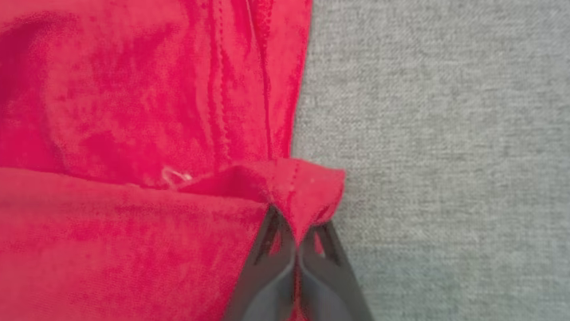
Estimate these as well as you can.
> Which one is less deep in the scene, the point at (468, 315) or the point at (89, 18)?
the point at (468, 315)
> distance camera the point at (341, 81)
about 0.112 m
> How far into the scene is the point at (492, 291), counting from the camera?
about 0.097 m
> Give me the direct distance from the point at (89, 18) to the point at (492, 291).
about 0.140 m
> Of the two, the point at (21, 152) and the point at (291, 168), which one is farther back?
the point at (21, 152)
